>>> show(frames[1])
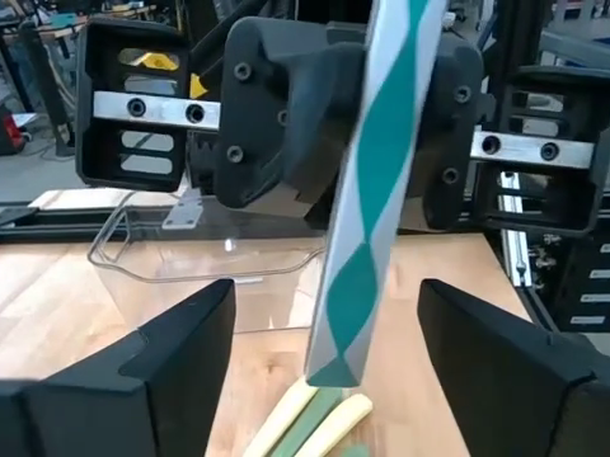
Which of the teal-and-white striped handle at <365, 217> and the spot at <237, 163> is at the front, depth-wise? The teal-and-white striped handle at <365, 217>.
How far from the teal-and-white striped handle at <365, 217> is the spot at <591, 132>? 107mm.
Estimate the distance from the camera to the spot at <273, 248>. 569mm.
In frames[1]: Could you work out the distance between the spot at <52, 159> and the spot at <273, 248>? 3625mm.
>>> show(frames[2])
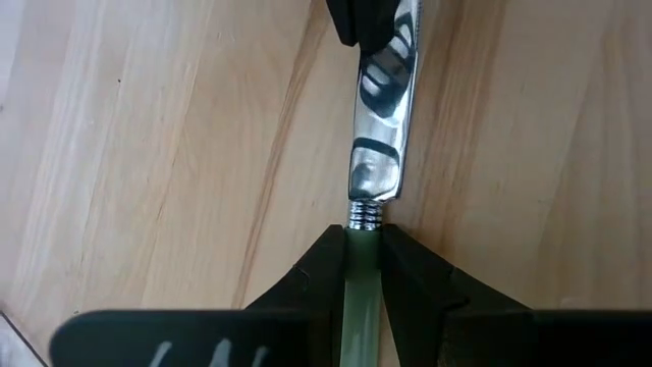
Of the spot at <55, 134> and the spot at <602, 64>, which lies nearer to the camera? The spot at <602, 64>.
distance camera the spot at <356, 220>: 97mm.
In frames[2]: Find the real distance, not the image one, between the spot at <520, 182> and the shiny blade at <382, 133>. 40mm.
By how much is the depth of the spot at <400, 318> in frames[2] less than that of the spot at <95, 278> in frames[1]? 457mm.
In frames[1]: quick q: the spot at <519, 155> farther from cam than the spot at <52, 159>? No.
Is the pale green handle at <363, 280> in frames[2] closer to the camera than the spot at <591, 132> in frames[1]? Yes.
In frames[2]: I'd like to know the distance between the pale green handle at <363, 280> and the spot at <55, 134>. 172mm.
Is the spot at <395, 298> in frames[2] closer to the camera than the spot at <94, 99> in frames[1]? Yes.
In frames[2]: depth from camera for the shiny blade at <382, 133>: 96mm.
